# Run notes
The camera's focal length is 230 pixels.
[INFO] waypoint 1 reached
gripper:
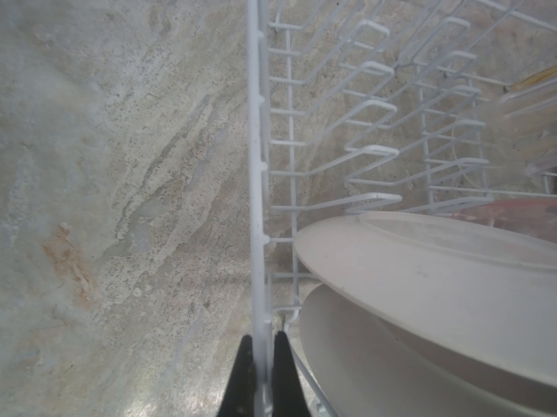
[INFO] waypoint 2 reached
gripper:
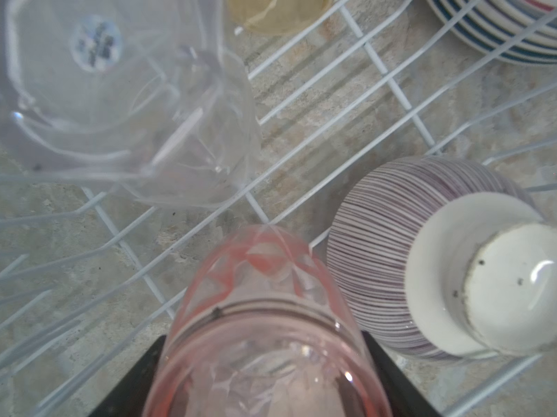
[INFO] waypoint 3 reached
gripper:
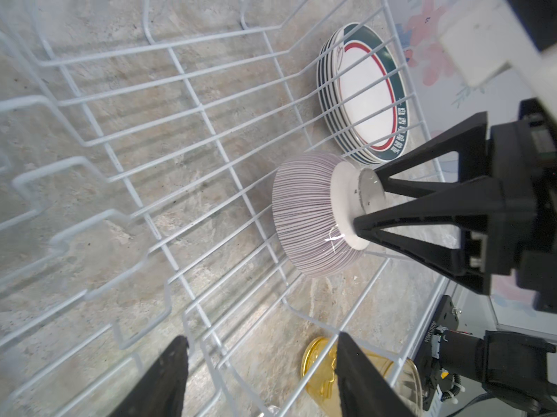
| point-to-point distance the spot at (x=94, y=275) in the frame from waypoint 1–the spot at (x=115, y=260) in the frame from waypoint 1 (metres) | 0.016 |
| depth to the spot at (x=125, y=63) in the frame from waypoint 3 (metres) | 0.185 |
